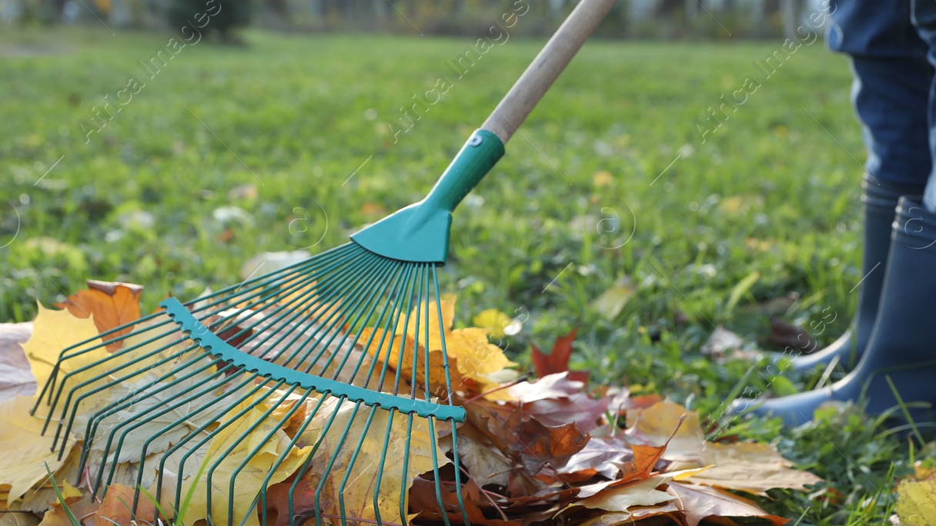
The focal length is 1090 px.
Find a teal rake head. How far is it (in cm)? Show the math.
Location: (289, 397)
Edges: (79, 467), (445, 344)
Apparent size = sqrt((445 - 79)^2 + (467 - 344)^2) = 386 px
True size ≈ 31.1 cm
Distance = focal length * true size / apparent size = 1090 * 31.1 / 386 = 87.8 cm
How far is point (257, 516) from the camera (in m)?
0.820
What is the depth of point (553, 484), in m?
0.877
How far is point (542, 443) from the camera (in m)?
0.904
